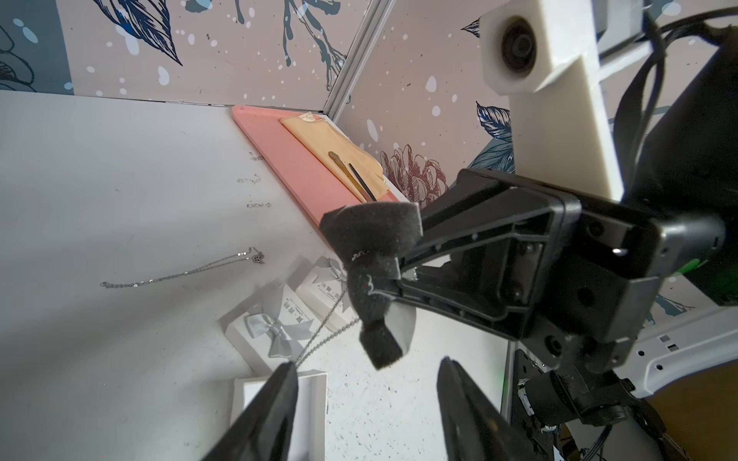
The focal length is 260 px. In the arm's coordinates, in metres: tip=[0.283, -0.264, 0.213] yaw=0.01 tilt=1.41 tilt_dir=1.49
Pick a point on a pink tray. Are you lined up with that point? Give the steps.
Pink tray: at (321, 194)
Where the gripper would land if lowered vertically: (367, 371)
Offset right in the image: about 0.006 m (as if seen from straight overhead; perspective puts the point's pixel left of the landing spot)
Offset up in the image: about 0.389 m
Image right, in the arm's axes = (cos(yaw), sin(yaw)) = (cos(0.01), sin(0.01)) = (1.000, 0.010)
Image up, in the arm's axes = (-sin(yaw), cos(yaw)) = (-0.010, 1.000)
Move = offset right * image right + offset up * image up = 0.006 * (1.000, 0.010) + 0.389 * (-0.010, 1.000) = (0.002, 0.389) m
Target = tip + move = (0.283, -0.264) + (0.002, 0.389) = (0.285, 0.125) m
Length of the move = sqrt(0.002^2 + 0.389^2) = 0.389 m
Lined up (within 0.02 m)? 0.389 >= 0.02, so no
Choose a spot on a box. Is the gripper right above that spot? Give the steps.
Box: at (283, 308)
Where the gripper would land if lowered vertically: (367, 371)
Offset right in the image: about -0.008 m
Offset up in the image: about 0.132 m
Image right, in the arm's axes = (cos(yaw), sin(yaw)) = (cos(0.01), sin(0.01)) = (1.000, 0.010)
Image up, in the arm's axes = (-sin(yaw), cos(yaw)) = (-0.010, 1.000)
Move = offset right * image right + offset up * image up = -0.008 * (1.000, 0.010) + 0.132 * (-0.010, 1.000) = (-0.009, 0.132) m
Target = tip + move = (0.283, -0.264) + (-0.009, 0.132) = (0.274, -0.132) m
Length of the move = sqrt((-0.009)^2 + 0.132^2) = 0.132 m
Lined up (within 0.02 m)? 0.132 >= 0.02, so no
